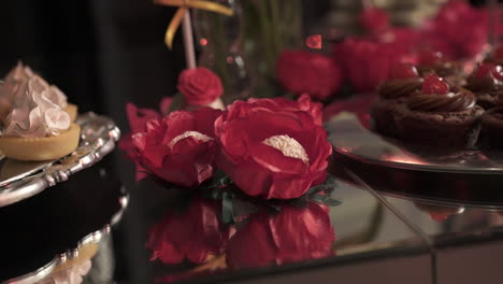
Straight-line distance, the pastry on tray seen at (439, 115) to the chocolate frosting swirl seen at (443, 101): 0.9 cm.
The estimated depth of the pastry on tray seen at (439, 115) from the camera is 54.5 cm.
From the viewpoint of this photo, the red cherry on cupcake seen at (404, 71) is 59.9 cm away.
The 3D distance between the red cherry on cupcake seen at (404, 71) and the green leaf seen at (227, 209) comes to 17.3 cm.
